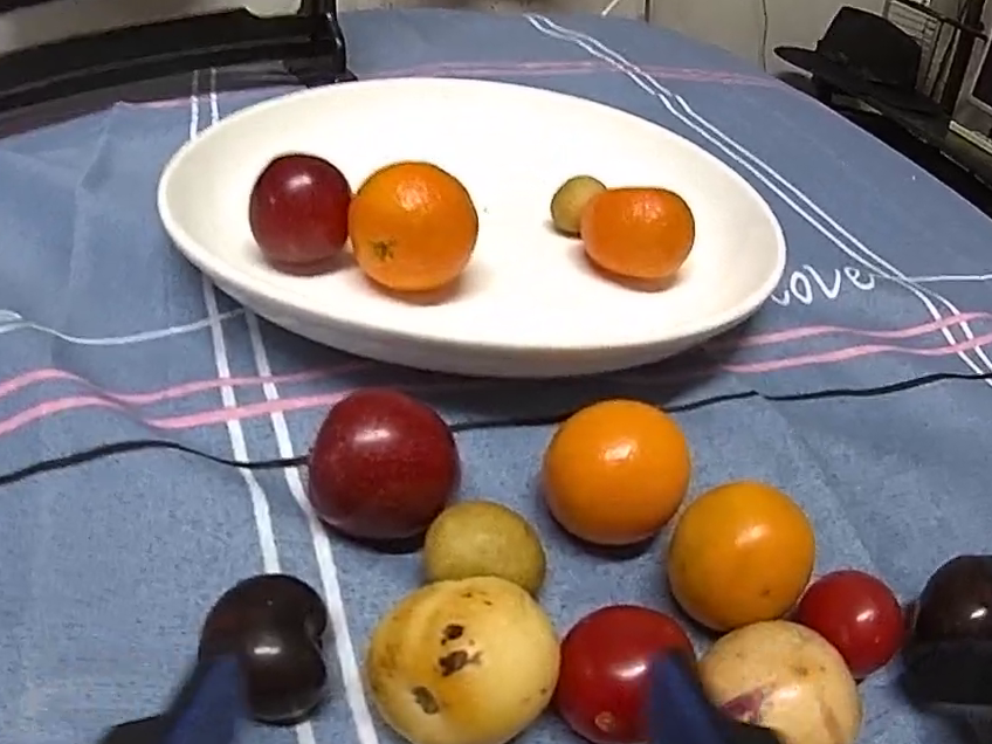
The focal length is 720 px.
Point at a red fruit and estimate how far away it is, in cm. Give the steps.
Pixel: (385, 462)
Opposite edges: (349, 534), (415, 401)
Span in the image = √((415 - 349)² + (534 - 401)²) = 148 px
True span ≈ 3.6 cm
Distance from the camera = focal length × true span / span in the image = 720 × 3.6 / 148 = 17.5 cm
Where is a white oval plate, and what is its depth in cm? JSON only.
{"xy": [529, 309], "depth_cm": 25.1}
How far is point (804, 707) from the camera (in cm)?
12.7
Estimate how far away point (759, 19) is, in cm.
109.5
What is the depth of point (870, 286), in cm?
28.6
